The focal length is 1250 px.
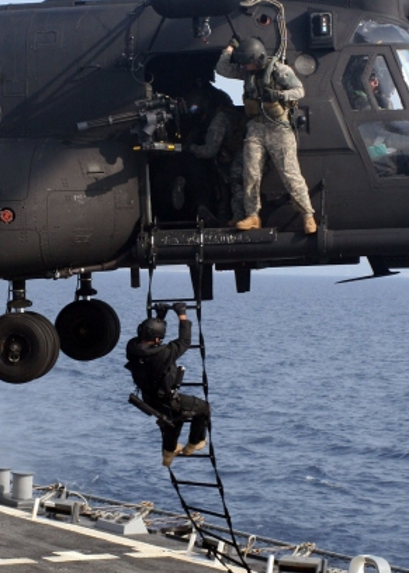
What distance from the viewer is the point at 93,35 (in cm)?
1498

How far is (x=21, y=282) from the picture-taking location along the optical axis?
15.5 m

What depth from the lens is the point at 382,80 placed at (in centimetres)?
1438

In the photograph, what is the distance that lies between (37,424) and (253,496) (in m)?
21.0

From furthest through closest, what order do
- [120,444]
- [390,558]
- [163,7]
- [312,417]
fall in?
1. [312,417]
2. [120,444]
3. [390,558]
4. [163,7]

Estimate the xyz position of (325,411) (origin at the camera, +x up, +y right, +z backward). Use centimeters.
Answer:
(-708, 684, -7103)

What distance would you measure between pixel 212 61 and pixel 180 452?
4.69 meters

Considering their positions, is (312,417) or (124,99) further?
(312,417)

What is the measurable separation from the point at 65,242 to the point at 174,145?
5.69 ft

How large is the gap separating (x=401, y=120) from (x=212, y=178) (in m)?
2.33

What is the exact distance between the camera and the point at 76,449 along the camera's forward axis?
184 ft

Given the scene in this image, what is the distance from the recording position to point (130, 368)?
1435cm

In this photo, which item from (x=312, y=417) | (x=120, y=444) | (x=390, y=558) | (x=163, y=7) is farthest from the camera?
(x=312, y=417)

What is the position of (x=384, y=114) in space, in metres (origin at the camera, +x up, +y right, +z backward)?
(1.97, 2.06, -14.33)

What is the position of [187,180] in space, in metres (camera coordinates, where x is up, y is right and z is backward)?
(1.27, -0.20, -15.00)

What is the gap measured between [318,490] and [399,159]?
34611mm

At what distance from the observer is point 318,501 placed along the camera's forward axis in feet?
149

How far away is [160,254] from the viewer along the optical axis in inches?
568

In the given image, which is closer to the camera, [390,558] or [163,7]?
[163,7]

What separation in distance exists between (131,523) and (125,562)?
2.46m

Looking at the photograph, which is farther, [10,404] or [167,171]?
[10,404]

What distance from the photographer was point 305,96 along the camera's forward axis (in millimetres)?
14383

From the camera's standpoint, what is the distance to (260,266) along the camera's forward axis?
15.2 metres
